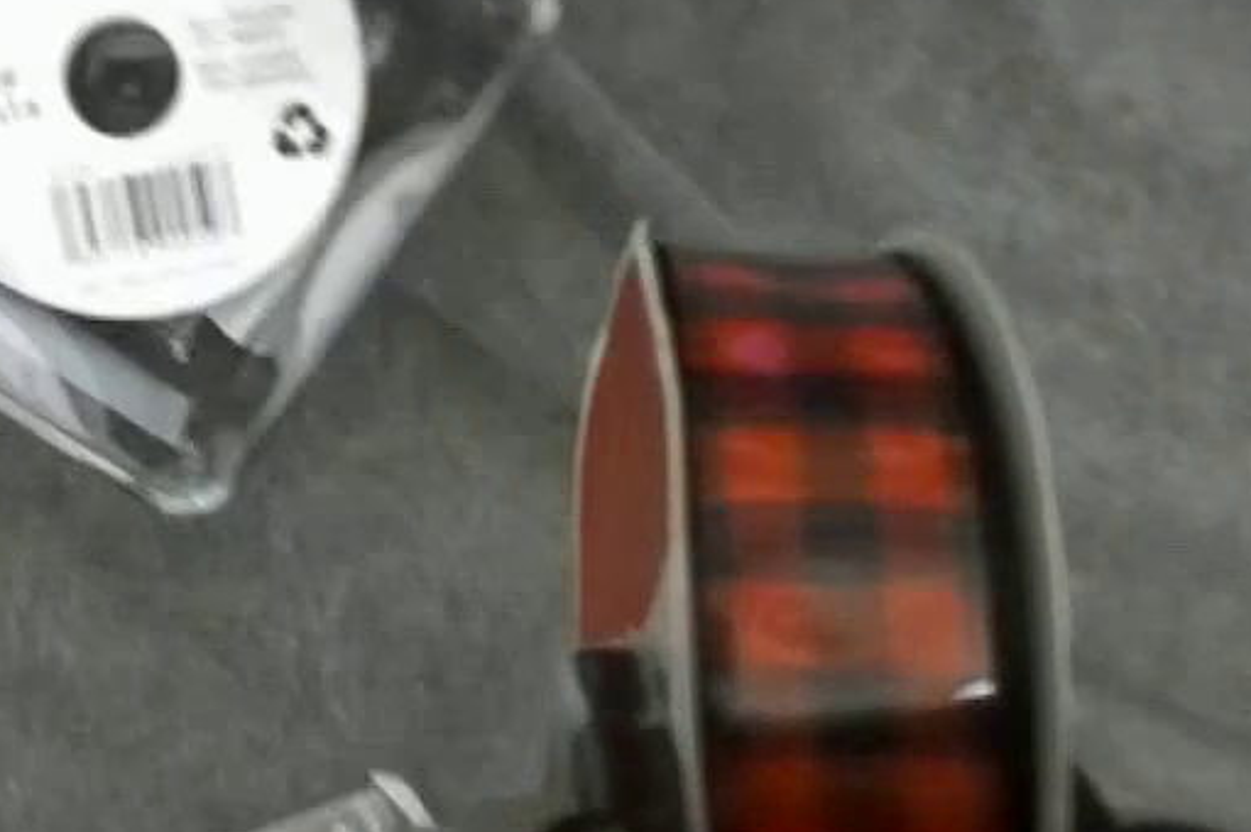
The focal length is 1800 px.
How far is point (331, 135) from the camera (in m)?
0.315
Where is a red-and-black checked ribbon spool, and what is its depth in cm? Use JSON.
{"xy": [814, 458], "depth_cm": 15.1}
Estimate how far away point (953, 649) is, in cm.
14.6
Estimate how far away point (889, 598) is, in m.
0.147
